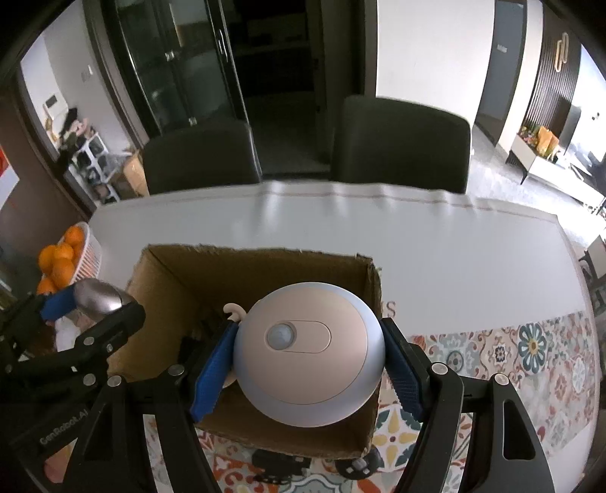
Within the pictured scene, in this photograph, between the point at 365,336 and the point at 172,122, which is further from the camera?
the point at 172,122

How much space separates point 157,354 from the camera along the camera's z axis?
21.7 cm

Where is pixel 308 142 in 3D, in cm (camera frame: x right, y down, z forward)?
(1.9, -99.1, 177.4)

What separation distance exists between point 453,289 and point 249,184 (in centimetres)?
46.0

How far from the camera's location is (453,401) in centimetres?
5.3

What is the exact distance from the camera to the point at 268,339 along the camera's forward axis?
0.296 ft

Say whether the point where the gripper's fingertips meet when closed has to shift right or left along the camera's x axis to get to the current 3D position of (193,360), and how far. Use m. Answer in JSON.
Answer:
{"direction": "left", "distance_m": 0.045}

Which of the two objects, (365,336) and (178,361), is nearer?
(365,336)

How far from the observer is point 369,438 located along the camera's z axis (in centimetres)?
11.0

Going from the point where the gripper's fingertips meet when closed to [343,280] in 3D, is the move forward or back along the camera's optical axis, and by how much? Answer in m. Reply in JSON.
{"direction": "forward", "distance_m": 0.070}

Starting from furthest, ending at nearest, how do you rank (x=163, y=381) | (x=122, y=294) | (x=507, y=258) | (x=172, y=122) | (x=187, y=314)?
(x=172, y=122) > (x=507, y=258) > (x=187, y=314) > (x=122, y=294) > (x=163, y=381)

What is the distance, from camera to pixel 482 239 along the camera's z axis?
35.1 centimetres

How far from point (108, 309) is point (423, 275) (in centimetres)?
37.6

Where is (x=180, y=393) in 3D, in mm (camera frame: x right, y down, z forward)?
(-43, 45, 61)

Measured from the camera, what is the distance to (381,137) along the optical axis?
0.515 meters

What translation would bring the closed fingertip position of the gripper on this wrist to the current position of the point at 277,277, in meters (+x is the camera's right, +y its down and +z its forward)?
(-0.027, -0.022, 0.083)

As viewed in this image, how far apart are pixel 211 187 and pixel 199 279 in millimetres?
348

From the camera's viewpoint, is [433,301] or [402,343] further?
[433,301]

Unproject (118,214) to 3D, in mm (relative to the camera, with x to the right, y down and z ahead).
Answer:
(-533, -134, 494)

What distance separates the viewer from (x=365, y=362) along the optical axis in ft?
0.278

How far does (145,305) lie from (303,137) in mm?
1973

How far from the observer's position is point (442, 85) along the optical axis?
2.528 feet

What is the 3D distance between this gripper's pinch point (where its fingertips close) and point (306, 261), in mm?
66

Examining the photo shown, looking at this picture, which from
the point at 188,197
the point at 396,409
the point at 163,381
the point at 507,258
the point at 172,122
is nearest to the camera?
the point at 163,381

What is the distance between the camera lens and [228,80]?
0.946 metres

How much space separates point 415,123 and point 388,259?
0.398 m

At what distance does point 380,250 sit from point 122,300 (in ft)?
1.126
